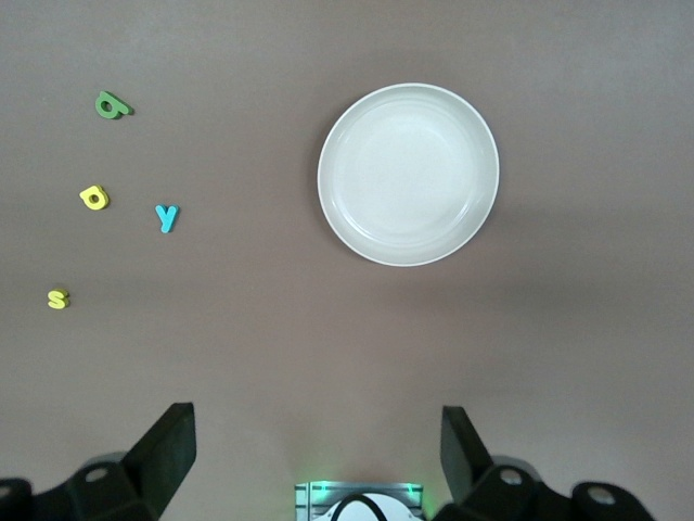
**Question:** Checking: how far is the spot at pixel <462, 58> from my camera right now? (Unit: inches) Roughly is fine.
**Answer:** In this image, the depth of the spot at pixel <462, 58> is roughly 17 inches.

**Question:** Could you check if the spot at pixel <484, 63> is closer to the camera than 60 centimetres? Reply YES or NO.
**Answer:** YES.

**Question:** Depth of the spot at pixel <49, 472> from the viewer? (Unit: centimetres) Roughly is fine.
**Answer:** The spot at pixel <49, 472> appears at a camera distance of 63 centimetres.

